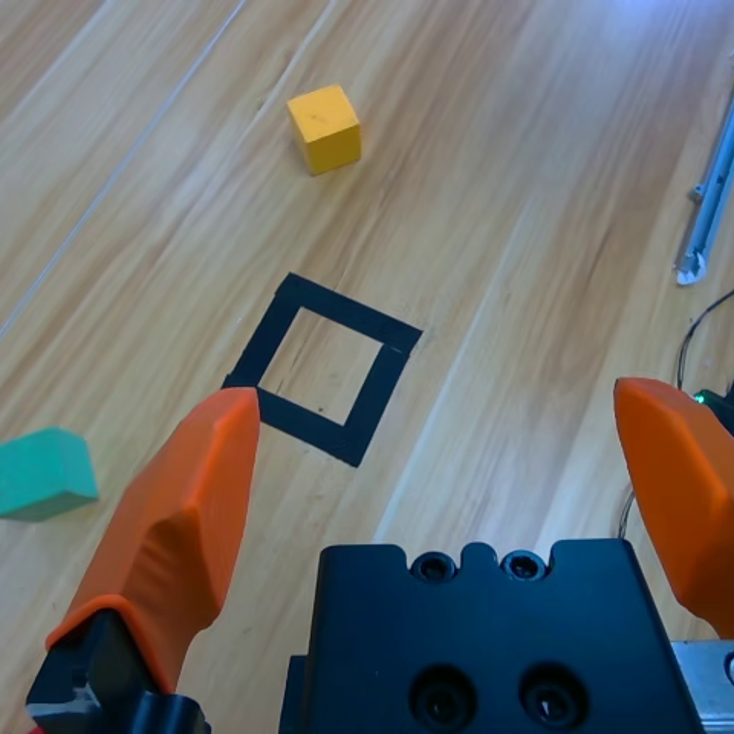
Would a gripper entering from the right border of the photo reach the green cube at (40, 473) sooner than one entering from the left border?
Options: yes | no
no
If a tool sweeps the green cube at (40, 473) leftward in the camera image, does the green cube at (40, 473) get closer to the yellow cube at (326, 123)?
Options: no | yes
no
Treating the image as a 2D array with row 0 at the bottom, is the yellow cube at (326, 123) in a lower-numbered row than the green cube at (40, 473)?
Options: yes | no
no
